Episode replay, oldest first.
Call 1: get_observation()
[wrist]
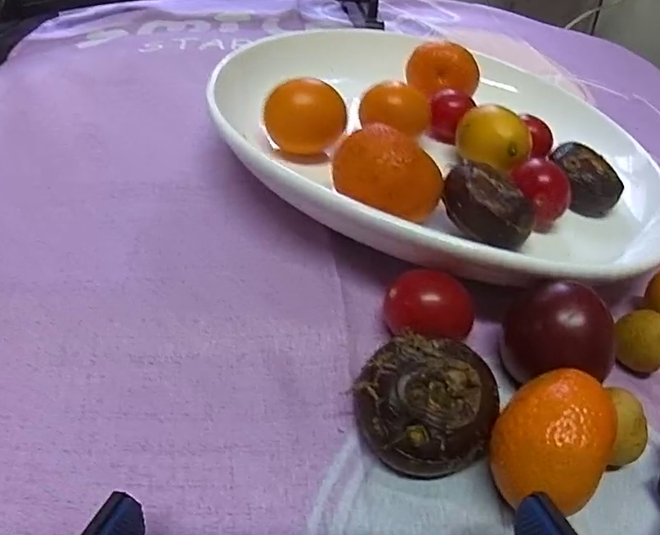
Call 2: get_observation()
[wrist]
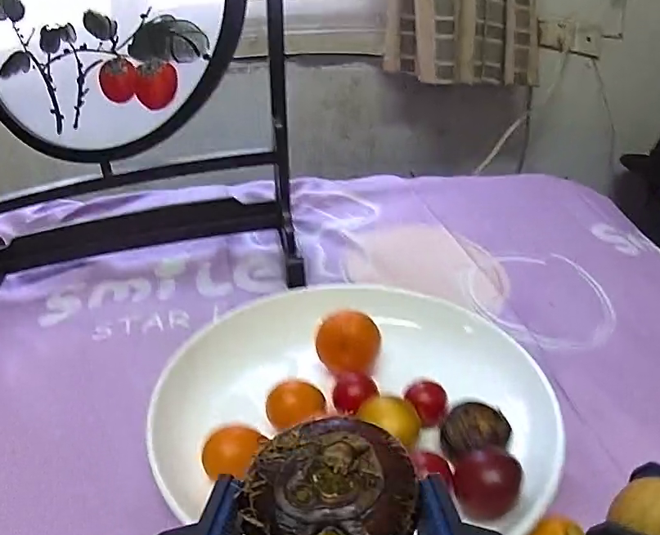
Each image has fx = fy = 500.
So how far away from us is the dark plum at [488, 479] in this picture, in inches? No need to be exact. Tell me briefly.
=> Estimated at 9 inches.
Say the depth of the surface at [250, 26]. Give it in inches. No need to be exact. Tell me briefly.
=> I'd say 39 inches.
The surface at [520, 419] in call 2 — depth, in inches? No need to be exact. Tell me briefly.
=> 12 inches or so.
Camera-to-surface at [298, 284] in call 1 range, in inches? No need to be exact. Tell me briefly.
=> The depth is 7 inches.
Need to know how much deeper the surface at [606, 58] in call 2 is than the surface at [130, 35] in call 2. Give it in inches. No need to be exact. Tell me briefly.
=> The surface at [606, 58] in call 2 sits 29 inches further back.
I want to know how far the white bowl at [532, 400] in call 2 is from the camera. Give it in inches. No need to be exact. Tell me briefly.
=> 12 inches.
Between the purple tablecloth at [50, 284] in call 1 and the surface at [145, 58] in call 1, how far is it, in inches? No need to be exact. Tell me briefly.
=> Around 9 inches, point to point.
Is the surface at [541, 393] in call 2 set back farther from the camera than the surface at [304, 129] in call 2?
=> no
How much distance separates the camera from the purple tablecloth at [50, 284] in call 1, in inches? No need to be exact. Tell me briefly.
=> 7 inches, roughly.
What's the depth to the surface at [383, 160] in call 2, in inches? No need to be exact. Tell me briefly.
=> The surface at [383, 160] in call 2 sits about 47 inches away.
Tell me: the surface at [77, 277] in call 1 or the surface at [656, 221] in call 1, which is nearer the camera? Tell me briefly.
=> That's the surface at [77, 277] in call 1.
